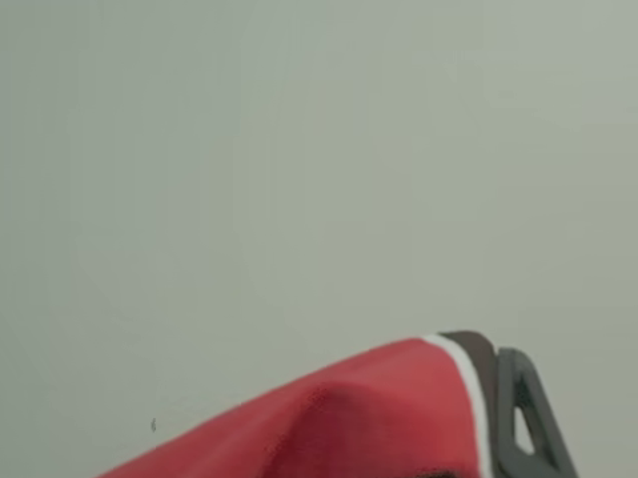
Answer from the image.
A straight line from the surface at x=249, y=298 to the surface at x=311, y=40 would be 171mm long.
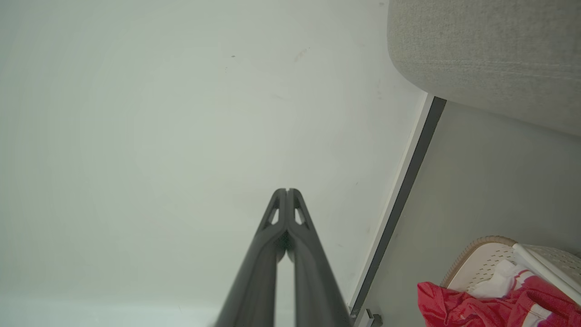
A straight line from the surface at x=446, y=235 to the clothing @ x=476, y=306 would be 268mm long.
